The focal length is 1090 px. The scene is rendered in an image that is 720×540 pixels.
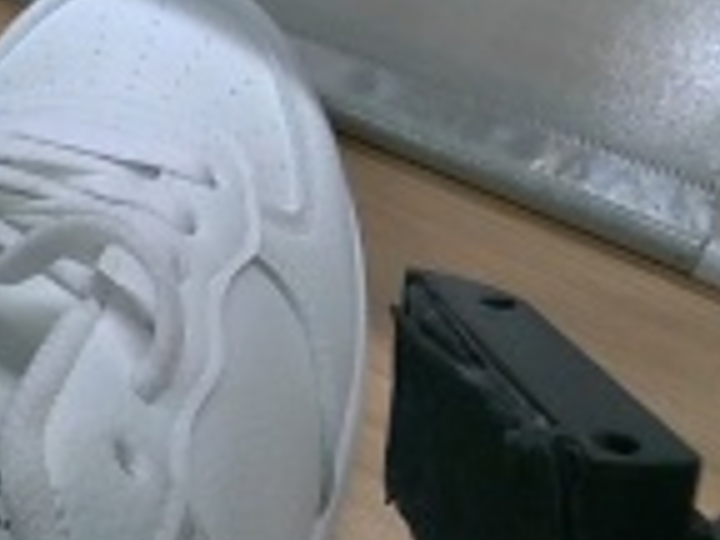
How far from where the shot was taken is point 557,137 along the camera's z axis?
1.031ft

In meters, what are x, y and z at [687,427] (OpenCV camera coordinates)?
(0.070, 0.035, 0.264)

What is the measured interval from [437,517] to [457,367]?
0.044 ft

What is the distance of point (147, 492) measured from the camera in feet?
0.410

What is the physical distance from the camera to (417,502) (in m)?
0.099

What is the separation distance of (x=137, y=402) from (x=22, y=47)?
0.387ft

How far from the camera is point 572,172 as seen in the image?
301mm

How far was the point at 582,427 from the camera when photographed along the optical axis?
79 mm

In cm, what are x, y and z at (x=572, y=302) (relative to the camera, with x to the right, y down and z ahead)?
(4.9, 0.8, 28.1)

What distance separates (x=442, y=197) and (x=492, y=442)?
21.5 cm

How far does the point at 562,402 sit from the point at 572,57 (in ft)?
0.877

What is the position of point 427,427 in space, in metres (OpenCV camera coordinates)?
(0.005, 0.014, 0.097)

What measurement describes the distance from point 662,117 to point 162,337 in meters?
0.207

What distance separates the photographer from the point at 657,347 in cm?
27.7

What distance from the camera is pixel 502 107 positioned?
31.9 cm

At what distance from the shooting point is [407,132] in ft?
0.990

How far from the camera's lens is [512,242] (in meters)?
0.291
